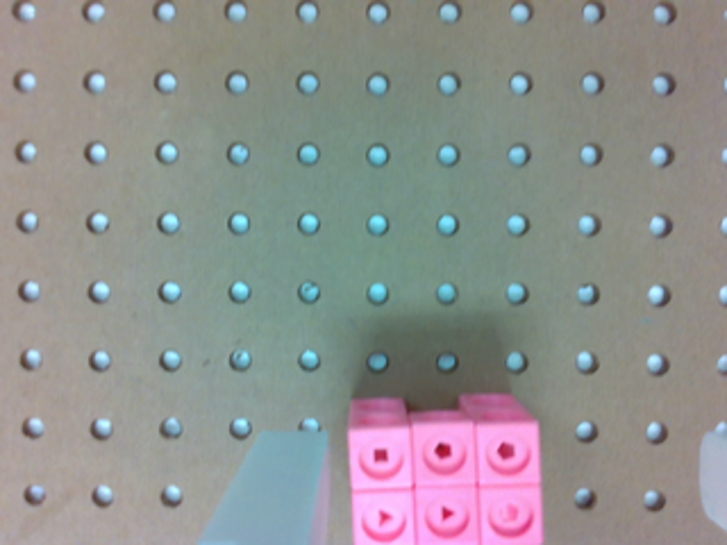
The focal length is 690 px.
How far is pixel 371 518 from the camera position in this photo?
0.705ft

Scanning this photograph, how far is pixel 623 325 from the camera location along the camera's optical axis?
0.825 ft

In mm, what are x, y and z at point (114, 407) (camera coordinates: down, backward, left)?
(49, -253, 90)

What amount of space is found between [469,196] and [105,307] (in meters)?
0.136

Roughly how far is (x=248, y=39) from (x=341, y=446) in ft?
0.489

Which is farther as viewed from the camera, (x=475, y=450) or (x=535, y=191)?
(x=535, y=191)

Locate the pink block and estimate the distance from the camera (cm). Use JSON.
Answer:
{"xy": [444, 473], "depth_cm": 21.4}

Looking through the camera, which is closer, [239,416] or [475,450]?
[475,450]

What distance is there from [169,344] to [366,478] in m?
0.089

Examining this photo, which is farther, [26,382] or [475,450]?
[26,382]

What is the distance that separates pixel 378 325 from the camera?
0.825ft

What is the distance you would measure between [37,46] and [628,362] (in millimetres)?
238

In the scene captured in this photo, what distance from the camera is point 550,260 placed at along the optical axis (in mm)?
250

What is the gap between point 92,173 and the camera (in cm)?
25.0

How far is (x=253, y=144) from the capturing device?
0.816 ft

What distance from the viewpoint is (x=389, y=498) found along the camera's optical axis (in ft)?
0.700

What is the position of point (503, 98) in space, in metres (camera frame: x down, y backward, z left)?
(-0.061, -0.248, -0.049)

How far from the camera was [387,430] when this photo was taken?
213 millimetres
